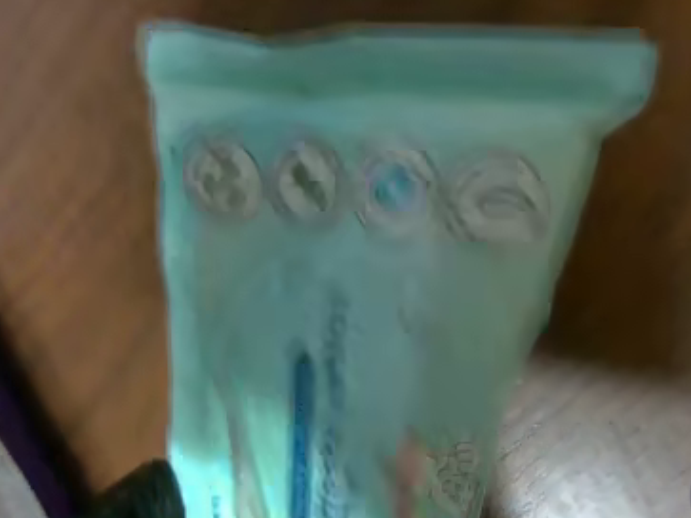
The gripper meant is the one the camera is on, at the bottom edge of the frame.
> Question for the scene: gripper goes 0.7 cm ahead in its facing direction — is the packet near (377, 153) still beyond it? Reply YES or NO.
YES
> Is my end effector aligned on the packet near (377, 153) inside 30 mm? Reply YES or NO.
NO
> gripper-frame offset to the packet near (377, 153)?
left: 0.6 cm, up: 5.0 cm and forward: 1.8 cm
